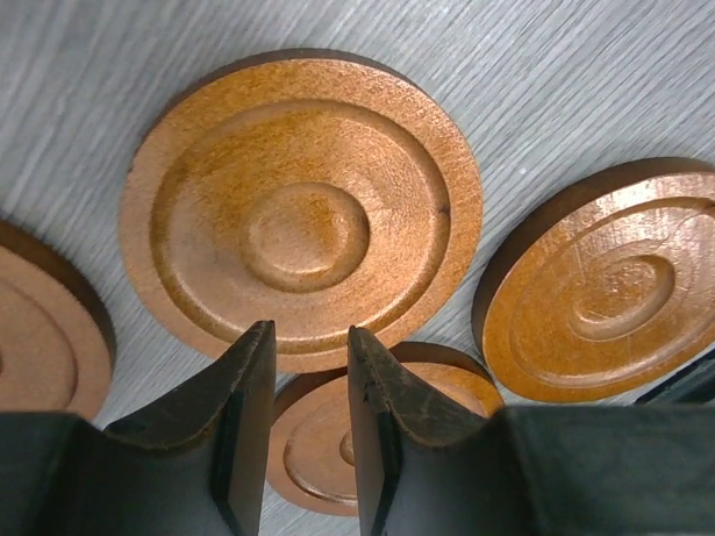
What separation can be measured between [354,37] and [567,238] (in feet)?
0.311

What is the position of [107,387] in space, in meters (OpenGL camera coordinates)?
(-0.089, -0.043, -0.171)

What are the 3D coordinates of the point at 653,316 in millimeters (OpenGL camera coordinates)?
(116, -19, -205)

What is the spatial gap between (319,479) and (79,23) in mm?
200

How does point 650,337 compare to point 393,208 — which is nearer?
point 393,208

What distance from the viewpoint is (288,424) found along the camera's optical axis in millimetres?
202

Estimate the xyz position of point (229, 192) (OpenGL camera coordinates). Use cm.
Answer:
(-3.7, 2.2, -14.1)

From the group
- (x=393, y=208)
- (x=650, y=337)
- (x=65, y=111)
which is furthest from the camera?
(x=650, y=337)

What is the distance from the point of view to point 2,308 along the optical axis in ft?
0.480

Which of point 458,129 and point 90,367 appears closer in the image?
point 458,129

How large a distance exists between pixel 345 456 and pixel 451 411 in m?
0.153

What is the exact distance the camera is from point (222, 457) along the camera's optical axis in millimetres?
67

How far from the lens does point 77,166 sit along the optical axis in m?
0.135

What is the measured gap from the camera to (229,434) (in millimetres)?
73

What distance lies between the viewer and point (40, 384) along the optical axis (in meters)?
0.167

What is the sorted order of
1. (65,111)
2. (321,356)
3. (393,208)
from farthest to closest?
(321,356)
(393,208)
(65,111)

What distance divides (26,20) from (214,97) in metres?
0.047

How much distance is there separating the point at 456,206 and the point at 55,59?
0.379ft

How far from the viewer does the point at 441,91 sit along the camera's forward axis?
0.143 metres

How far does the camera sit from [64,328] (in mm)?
153

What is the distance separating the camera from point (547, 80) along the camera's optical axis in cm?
14.8

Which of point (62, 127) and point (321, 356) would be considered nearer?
point (62, 127)

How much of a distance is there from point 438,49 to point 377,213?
0.048m
